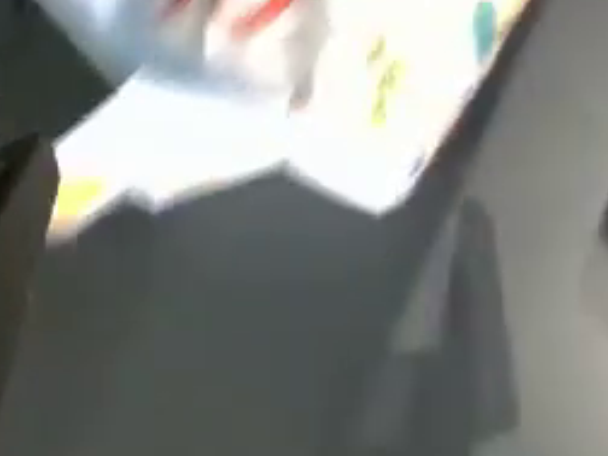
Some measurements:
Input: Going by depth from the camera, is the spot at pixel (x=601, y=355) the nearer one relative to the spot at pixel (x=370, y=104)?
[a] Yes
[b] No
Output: b
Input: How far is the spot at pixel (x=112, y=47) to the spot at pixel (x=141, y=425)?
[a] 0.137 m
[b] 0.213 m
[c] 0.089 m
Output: a
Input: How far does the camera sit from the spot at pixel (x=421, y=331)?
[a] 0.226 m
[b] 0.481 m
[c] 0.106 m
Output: a
